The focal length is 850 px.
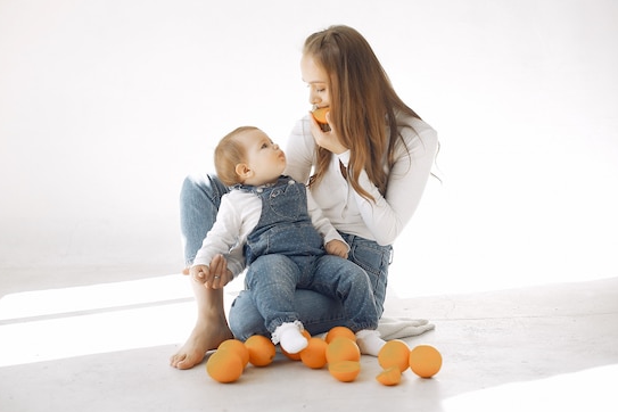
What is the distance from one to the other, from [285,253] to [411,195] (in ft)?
1.26

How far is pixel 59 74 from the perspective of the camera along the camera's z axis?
4.02m

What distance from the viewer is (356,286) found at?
2270 millimetres

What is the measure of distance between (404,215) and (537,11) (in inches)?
84.6

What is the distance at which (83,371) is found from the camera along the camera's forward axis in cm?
218

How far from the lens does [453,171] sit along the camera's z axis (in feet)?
13.8

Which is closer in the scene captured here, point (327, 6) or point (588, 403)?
point (588, 403)

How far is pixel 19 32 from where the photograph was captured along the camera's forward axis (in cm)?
398

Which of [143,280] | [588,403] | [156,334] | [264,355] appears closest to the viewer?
[588,403]

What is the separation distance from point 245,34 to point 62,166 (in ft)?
3.53

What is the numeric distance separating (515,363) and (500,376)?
117 millimetres

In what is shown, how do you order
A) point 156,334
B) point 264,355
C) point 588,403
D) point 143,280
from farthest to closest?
point 143,280
point 156,334
point 264,355
point 588,403

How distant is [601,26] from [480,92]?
656 mm

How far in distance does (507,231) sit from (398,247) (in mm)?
541

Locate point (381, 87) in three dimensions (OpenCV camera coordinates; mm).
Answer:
(206, -336, 2418)

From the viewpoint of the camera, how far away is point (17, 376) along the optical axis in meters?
2.15

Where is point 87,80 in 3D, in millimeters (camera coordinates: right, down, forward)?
(-1048, -594, 4031)

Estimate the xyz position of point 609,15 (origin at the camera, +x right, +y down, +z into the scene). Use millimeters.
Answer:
(1442, -915, 4113)

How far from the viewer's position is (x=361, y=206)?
2.32 meters

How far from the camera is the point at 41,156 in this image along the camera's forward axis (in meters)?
4.04

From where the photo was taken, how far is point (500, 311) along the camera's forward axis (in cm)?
275

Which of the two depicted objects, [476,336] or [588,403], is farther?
[476,336]

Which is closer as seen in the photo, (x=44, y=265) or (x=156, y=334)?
(x=156, y=334)
